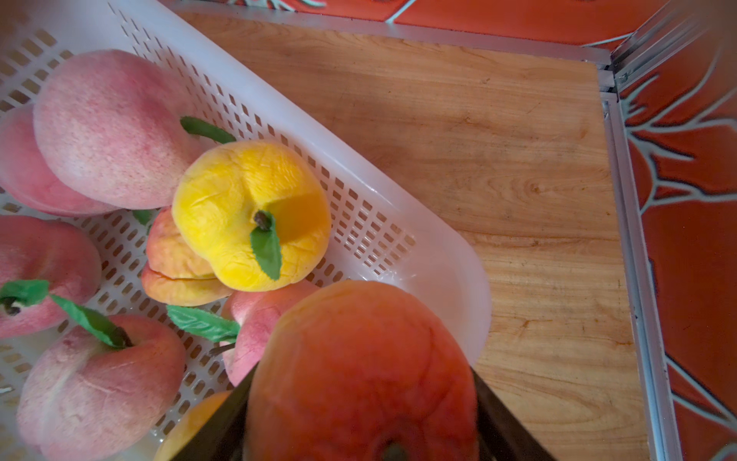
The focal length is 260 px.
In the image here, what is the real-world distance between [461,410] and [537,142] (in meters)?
0.29

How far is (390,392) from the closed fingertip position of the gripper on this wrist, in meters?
0.04

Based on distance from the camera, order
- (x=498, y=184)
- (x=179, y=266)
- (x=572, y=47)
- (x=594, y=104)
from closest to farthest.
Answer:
(x=179, y=266), (x=498, y=184), (x=594, y=104), (x=572, y=47)

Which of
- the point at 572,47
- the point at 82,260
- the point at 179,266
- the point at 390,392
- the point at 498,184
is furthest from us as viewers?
the point at 572,47

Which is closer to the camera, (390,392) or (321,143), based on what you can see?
(390,392)

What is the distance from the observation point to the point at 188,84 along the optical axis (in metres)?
0.18

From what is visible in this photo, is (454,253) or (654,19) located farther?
(654,19)

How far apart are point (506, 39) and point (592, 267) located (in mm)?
261

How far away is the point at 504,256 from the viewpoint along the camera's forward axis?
24.5cm

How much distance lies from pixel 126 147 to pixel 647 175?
0.50 meters

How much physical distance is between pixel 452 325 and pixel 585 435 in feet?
0.66

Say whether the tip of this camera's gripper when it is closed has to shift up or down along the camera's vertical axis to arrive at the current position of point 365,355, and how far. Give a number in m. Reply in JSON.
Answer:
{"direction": "up", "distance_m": 0.020}

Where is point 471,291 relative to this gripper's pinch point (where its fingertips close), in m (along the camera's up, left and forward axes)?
(0.019, -0.057, 0.038)

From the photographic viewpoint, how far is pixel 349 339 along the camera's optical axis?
0.07 metres

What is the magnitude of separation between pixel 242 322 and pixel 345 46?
0.910 feet

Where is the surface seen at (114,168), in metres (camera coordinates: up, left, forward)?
(0.027, 0.126, 0.132)

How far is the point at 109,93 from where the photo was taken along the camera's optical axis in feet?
0.41

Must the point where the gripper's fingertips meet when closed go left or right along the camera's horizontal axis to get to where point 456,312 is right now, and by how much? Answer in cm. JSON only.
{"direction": "right", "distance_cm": 4.9}

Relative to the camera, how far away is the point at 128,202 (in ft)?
0.49

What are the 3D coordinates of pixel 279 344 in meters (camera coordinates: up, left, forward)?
(-0.031, 0.023, 0.072)

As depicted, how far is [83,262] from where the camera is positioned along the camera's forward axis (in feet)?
0.62

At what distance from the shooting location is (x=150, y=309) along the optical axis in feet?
0.70

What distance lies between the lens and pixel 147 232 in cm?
22.4

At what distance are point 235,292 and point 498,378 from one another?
22.4cm

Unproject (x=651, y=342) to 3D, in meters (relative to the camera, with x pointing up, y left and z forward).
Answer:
(-0.113, -0.302, 0.267)

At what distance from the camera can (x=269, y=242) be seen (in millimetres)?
119
